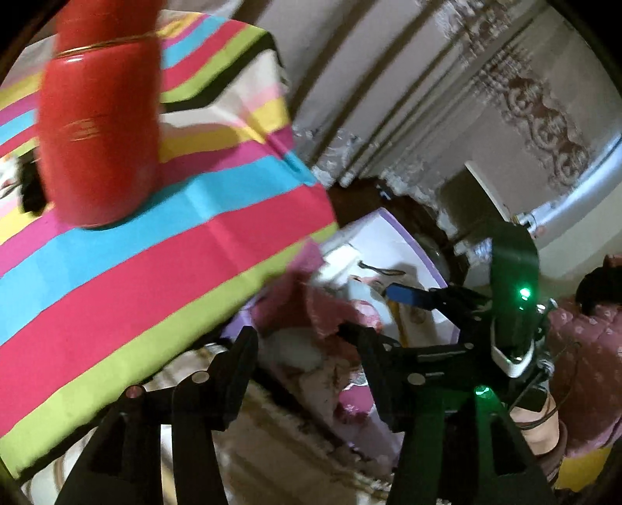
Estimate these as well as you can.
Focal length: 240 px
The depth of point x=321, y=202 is 31.6 cm.
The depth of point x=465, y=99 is 92.0 cm.
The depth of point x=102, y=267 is 15.2 cm.
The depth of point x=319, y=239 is 28.7 cm.
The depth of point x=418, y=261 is 38.5 cm.
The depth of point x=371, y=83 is 67.9 cm.
